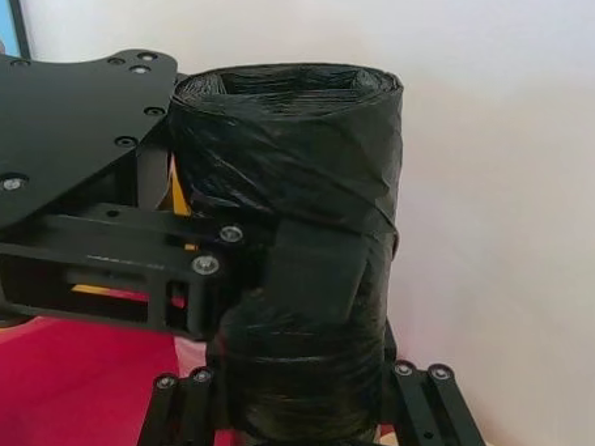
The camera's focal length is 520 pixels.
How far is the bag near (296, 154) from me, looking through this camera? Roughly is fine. About 0.10 m.
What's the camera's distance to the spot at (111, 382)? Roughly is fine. About 0.36 m.
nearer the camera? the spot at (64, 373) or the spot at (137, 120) The spot at (137, 120).
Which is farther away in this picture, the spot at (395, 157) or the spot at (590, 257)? The spot at (590, 257).
